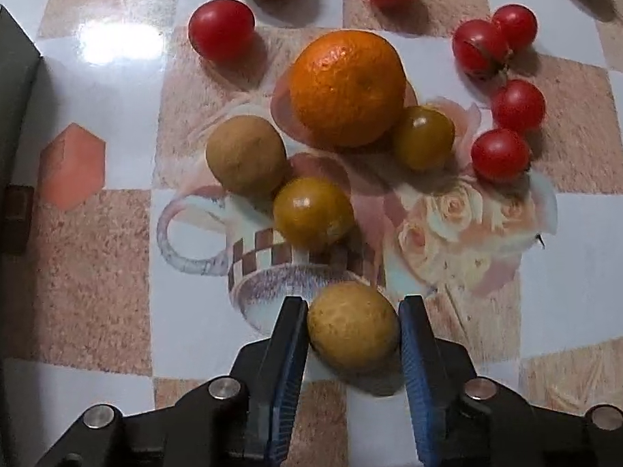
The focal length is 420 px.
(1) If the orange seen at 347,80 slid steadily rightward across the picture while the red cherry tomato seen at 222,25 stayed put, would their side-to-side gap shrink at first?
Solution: No.
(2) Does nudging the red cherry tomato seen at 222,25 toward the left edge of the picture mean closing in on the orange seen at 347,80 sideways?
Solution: No.
